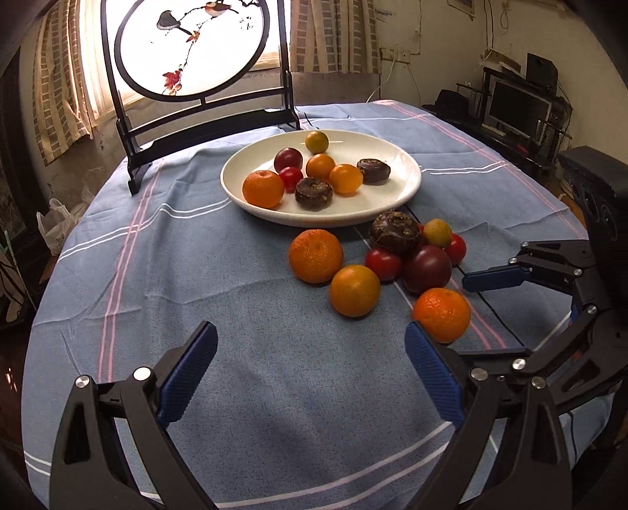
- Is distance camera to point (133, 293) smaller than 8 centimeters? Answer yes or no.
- no
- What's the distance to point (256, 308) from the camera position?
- 18.0 centimeters
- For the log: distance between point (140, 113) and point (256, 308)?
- 117.0 centimeters
